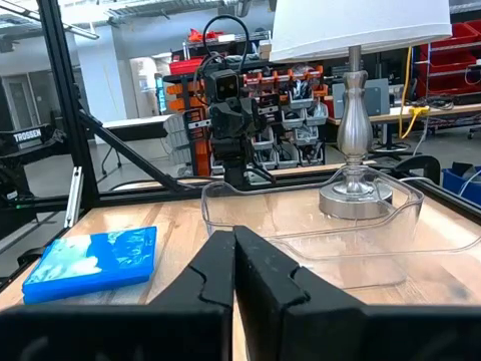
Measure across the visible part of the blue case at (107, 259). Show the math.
True span ≈ 16.8 cm
Edge pixels: (30, 274), (153, 251)
Span in pixels = √((153 − 30)² + (274 − 251)²) = 125 px
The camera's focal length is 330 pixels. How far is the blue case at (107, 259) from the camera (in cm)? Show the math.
Distance = focal length × true span ÷ span in pixels = 330 × 16.8 ÷ 125 = 44.4 cm
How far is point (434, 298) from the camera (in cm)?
34.9
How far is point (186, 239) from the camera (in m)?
0.571
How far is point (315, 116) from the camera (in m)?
2.061
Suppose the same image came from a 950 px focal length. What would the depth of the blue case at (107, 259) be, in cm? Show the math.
Distance = focal length × true span ÷ span in pixels = 950 × 16.8 ÷ 125 = 127.7 cm
